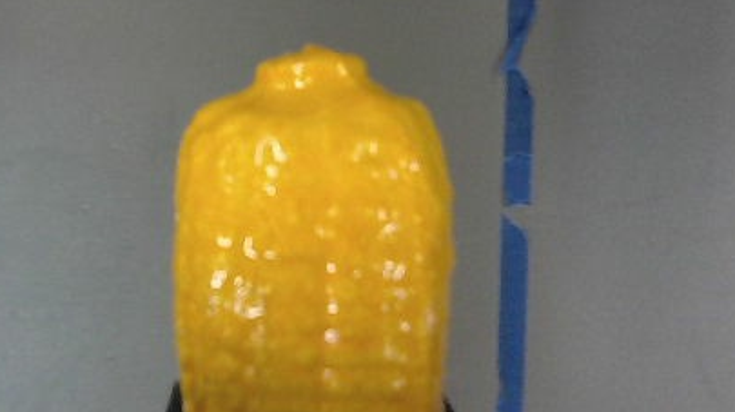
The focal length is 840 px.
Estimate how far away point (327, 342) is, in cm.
11.6
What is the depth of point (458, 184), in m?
0.295
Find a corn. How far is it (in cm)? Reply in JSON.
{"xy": [313, 262], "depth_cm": 11.6}
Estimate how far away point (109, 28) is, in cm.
29.6
